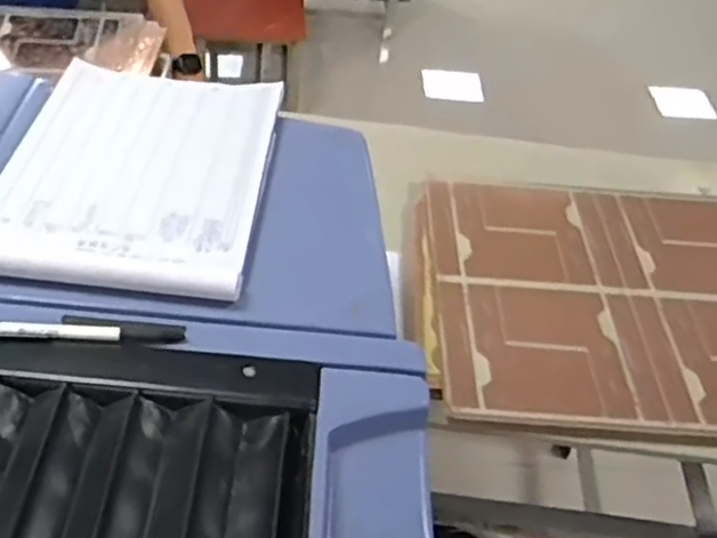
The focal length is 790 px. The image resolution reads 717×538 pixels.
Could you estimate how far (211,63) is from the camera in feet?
8.872

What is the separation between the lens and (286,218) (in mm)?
655

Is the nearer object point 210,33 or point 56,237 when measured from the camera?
point 56,237

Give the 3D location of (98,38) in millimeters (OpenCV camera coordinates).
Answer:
(-438, -388, 1314)

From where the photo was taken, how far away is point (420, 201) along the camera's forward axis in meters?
1.035

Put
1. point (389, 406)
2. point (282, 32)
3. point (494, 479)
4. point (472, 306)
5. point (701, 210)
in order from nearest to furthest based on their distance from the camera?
point (389, 406) → point (472, 306) → point (701, 210) → point (494, 479) → point (282, 32)

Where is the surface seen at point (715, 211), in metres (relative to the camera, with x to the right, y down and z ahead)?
(0.466, -0.074, 1.069)

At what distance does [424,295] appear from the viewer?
2.946ft

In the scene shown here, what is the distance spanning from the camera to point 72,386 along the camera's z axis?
1.684ft

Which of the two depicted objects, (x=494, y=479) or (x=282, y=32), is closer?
(x=494, y=479)

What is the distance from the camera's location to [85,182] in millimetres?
649

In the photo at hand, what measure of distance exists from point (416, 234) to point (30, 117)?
0.468m

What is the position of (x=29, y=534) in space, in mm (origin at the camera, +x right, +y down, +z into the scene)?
(-193, 155, 445)

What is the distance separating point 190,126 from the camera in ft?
2.357

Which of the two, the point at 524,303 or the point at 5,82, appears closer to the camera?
the point at 5,82

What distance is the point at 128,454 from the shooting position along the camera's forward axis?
0.488 meters

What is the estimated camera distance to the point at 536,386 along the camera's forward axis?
0.827 meters

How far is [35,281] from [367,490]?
286 mm

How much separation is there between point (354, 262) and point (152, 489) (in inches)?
9.61

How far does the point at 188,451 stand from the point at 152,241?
0.188m

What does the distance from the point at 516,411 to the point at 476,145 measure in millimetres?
597

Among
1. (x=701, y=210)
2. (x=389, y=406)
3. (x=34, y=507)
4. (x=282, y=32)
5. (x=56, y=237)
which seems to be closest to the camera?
(x=34, y=507)

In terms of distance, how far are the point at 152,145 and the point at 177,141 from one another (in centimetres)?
2.3
